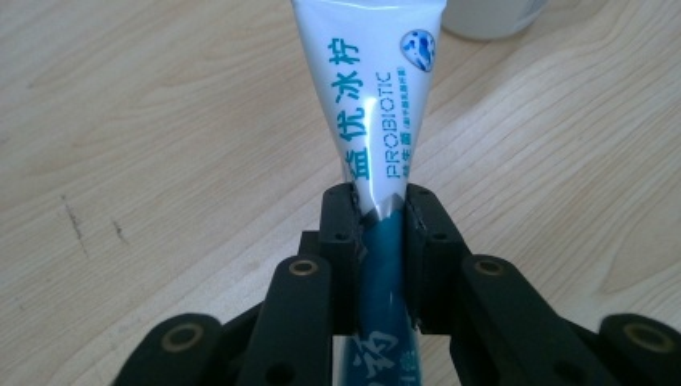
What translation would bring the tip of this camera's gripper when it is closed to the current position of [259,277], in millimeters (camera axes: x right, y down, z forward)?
(-51, 36, 66)

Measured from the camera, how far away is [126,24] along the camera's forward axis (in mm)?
225

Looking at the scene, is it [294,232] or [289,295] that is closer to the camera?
[289,295]

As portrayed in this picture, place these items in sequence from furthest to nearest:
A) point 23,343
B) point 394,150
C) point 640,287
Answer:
1. point 23,343
2. point 640,287
3. point 394,150

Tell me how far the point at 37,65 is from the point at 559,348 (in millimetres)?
304

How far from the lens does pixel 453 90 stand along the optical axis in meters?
0.194

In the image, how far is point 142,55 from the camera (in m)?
0.218

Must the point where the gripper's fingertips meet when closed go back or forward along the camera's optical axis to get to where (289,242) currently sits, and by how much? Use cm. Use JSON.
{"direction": "forward", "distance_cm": 6.9}

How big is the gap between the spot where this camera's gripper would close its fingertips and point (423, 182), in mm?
78

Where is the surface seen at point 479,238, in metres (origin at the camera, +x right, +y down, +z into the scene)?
(0.069, 0.023, 0.174)

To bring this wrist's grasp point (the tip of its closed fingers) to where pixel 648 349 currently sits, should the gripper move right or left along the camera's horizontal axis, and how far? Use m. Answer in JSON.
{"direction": "right", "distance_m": 0.038}

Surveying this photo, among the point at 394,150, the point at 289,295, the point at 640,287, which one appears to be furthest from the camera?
the point at 640,287

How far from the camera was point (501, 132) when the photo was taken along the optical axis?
186mm

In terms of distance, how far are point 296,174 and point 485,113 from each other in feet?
0.355

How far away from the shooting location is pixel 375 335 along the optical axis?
3.51 inches

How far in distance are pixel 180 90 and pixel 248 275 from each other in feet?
0.391

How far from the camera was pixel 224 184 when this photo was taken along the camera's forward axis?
193 millimetres

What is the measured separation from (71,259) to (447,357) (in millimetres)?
205

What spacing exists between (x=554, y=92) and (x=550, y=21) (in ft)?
0.148

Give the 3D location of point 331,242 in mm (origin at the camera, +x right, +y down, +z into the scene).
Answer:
(-2, 11, 77)

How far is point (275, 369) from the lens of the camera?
49 millimetres

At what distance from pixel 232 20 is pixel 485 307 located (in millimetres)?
224

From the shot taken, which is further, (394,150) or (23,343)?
(23,343)

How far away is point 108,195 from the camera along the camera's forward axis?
0.650 feet

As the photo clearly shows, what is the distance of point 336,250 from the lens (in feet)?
0.254

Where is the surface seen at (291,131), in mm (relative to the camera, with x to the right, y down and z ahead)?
(-28, -35, 197)
